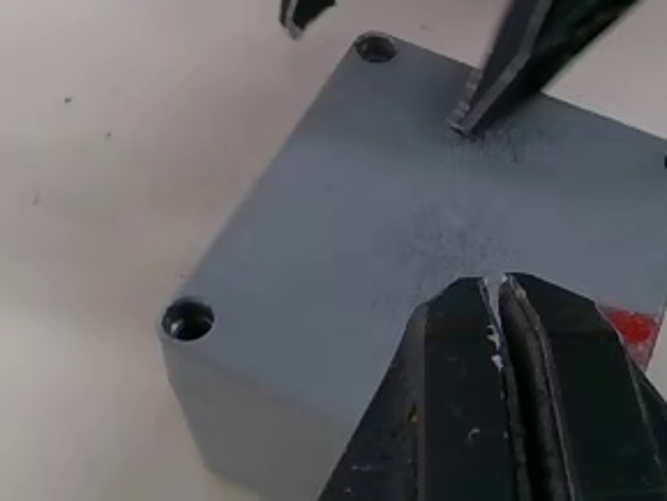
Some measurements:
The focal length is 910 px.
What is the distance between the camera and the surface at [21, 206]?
0.22m.
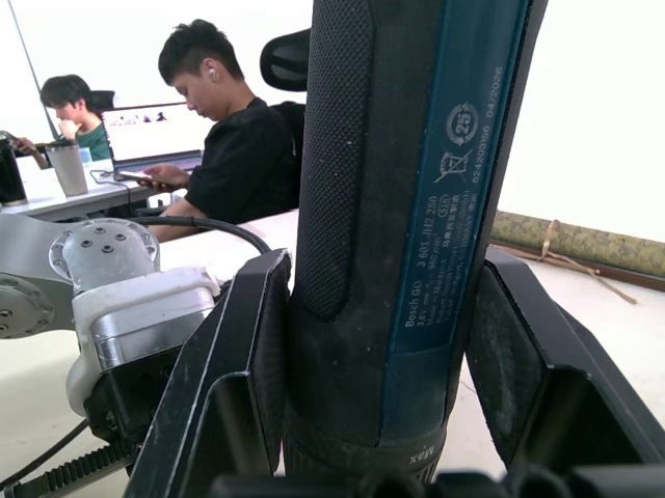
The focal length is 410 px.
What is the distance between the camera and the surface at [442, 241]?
0.07m.
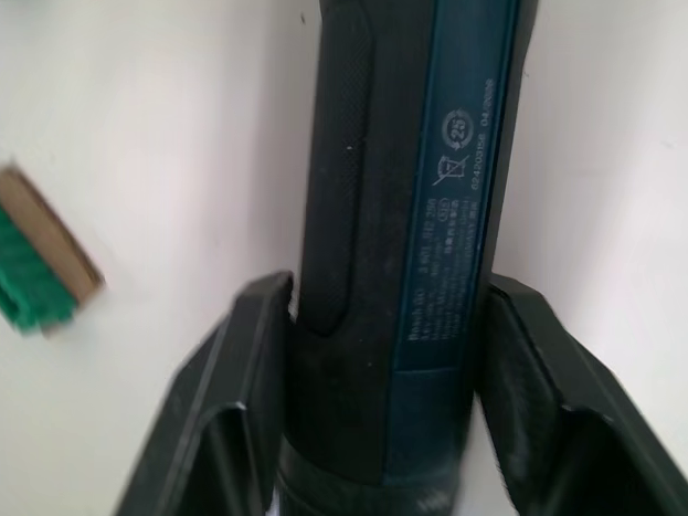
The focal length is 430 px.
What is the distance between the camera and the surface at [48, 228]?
0.12m.
